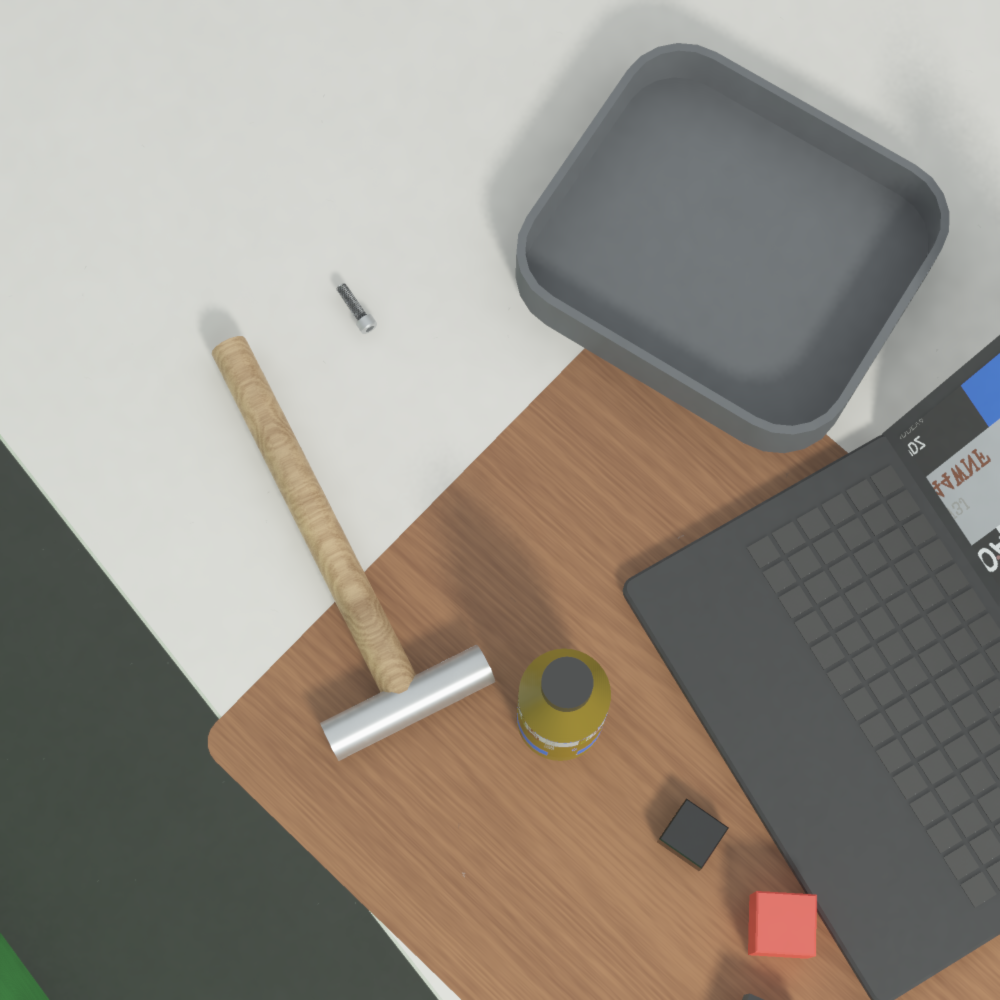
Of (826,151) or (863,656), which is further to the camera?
(826,151)

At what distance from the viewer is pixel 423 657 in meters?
1.245

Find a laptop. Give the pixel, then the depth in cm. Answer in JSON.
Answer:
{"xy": [863, 677], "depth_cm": 123.0}

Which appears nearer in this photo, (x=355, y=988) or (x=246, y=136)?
(x=246, y=136)

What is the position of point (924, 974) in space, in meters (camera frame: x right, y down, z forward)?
(0.258, 0.288, 1.181)

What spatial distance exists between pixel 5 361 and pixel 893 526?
0.596 meters

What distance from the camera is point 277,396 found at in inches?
50.87

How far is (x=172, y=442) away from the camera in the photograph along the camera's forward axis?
4.209 ft

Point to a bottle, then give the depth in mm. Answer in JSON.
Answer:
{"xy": [562, 704], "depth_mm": 1112}

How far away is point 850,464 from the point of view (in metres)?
1.269

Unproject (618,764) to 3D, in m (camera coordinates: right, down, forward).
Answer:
(0.075, 0.167, 1.227)

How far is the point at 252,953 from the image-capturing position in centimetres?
185.9

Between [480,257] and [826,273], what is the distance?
234 mm

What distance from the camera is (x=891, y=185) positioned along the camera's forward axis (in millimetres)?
1326

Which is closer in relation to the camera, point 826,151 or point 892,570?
point 892,570

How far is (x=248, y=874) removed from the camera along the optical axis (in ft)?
6.167

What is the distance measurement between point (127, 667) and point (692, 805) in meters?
0.881

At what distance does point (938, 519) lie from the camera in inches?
49.57

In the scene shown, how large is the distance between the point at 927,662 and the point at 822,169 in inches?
13.75
